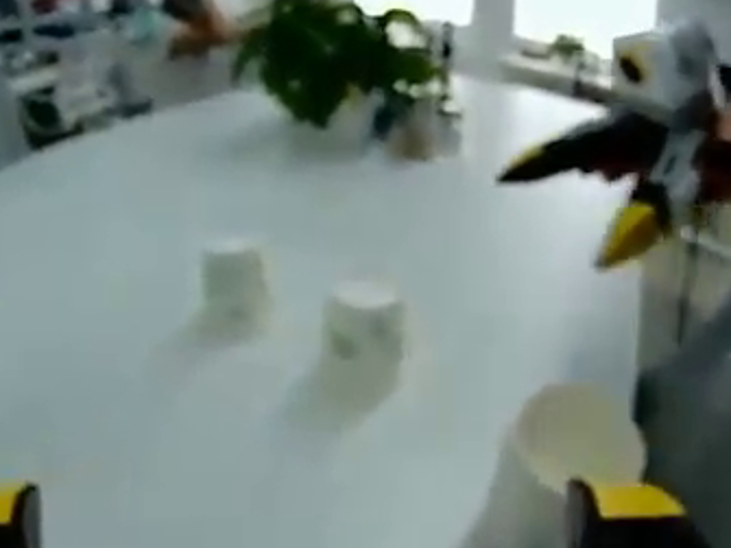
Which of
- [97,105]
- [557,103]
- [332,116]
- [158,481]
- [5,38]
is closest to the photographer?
[158,481]

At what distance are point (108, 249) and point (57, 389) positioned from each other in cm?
24.1

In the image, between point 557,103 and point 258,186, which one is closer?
point 258,186

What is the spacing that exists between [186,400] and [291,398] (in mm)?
83

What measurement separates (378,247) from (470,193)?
9.81 inches

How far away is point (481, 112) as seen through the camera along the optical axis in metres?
1.28

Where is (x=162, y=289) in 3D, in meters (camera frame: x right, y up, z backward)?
(-0.211, -0.015, -0.454)

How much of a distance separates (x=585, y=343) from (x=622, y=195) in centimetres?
53.0

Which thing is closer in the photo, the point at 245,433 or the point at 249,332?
the point at 245,433

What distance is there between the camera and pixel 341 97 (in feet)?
2.54

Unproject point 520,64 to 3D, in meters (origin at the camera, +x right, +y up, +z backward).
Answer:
(1.171, 1.506, -3.014)

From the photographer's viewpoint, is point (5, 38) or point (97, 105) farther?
point (5, 38)

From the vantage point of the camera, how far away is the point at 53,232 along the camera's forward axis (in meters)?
0.55

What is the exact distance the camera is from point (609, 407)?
22.1cm

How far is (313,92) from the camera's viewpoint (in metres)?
0.76

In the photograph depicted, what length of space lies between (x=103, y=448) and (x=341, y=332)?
19.7cm

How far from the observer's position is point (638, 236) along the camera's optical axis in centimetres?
23.7

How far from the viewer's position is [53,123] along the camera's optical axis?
6.973 feet

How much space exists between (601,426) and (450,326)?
23.3 cm

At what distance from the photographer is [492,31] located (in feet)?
15.65

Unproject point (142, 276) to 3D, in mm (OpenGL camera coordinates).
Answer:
(-245, -1, -472)

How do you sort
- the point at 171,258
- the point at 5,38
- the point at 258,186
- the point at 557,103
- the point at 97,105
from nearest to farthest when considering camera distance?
the point at 171,258, the point at 258,186, the point at 557,103, the point at 97,105, the point at 5,38

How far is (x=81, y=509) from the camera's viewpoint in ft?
0.78
